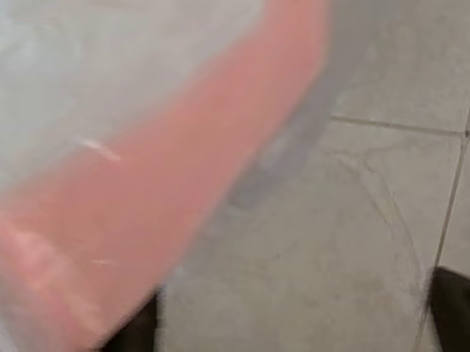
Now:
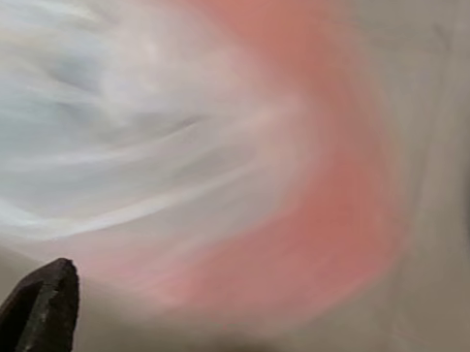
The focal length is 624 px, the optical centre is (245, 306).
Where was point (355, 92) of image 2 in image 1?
[384, 177]
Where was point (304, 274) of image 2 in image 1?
[328, 348]
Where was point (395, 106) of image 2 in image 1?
[422, 190]
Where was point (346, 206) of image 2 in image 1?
[372, 281]
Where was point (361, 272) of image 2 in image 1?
[385, 345]
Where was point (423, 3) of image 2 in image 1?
[450, 100]
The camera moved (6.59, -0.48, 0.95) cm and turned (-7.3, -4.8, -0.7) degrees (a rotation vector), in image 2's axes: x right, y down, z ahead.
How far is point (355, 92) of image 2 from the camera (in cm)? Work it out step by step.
In image 1: (384, 177)
Lens distortion: small
With the camera's turn undone = (384, 177) rotated by (7.3, 4.8, 0.7) degrees = (448, 89)
Disparity in x = 448 - 355 = 93 px
Pixels from centre = 448 - 245 = 203 px
Depth = (focal length * move right - pixels from centre * move ahead) / disparity = (624 * 6.59 - 203 * 0.95) / 93 = (4112.16 - 192.85) / 93 = 3919.31 / 93 = 42.1 cm
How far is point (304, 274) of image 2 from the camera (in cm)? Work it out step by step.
In image 1: (328, 348)
Lens distortion: small
With the camera's turn undone = (328, 348) rotated by (7.3, 4.8, 0.7) degrees = (382, 270)
Disparity in x = 382 - 304 = 78 px
Pixels from centre = 382 - 245 = 137 px
Depth = (focal length * move right - pixels from centre * move ahead) / disparity = (624 * 6.59 - 137 * 0.95) / 78 = (4112.16 - 130.15) / 78 = 3982.01 / 78 = 51.1 cm
